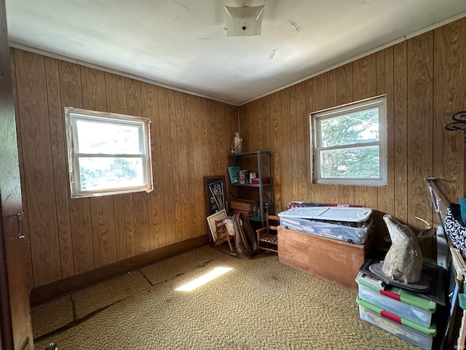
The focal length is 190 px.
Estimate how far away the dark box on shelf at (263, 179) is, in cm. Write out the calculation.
Endpoints: (250, 182), (270, 180)
Physical size ≈ 29.7 cm
Size in pixels = √((270 − 250)² + (182 − 180)²) = 20 px
Distance from the camera = focal length × physical size / size in pixels = 190 × 29.7 / 20 = 282.1 cm
